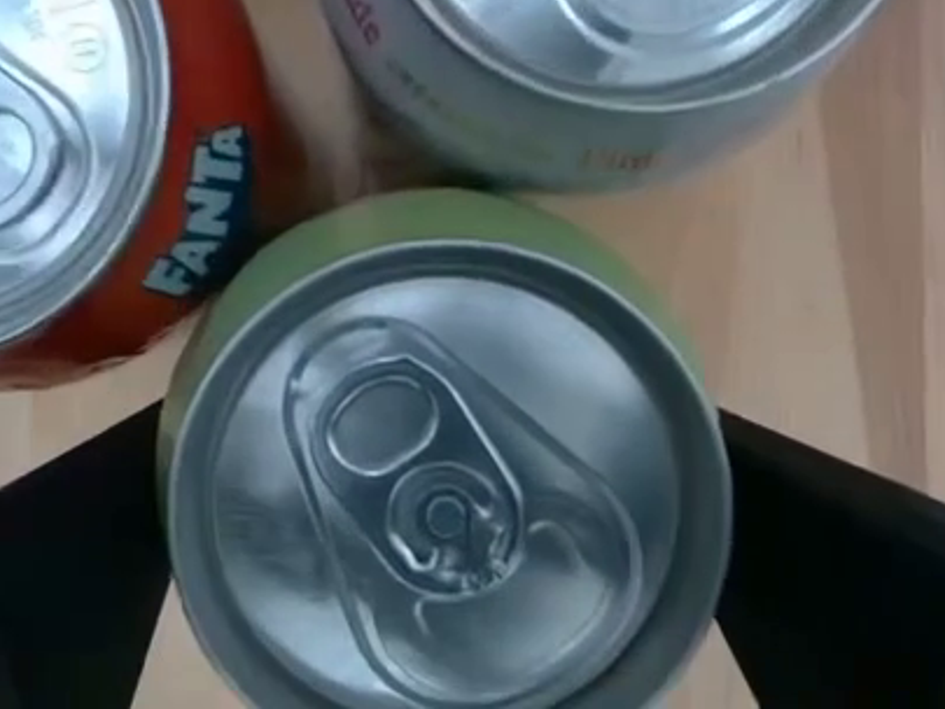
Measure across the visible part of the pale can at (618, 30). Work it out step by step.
Real size ≈ 5.6 cm
Endpoints: (332, 30), (855, 30)
Size in pixels = 855 − 332 = 523 px
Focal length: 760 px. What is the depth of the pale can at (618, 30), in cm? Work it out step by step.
Depth = focal length × real size / size in pixels = 760 × 5.6 / 523 = 8.1 cm
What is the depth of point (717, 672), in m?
0.193
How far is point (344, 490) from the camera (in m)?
0.078
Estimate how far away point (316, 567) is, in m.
0.079
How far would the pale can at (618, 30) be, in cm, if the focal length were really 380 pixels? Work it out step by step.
Depth = focal length × real size / size in pixels = 380 × 5.6 / 523 = 4.1 cm
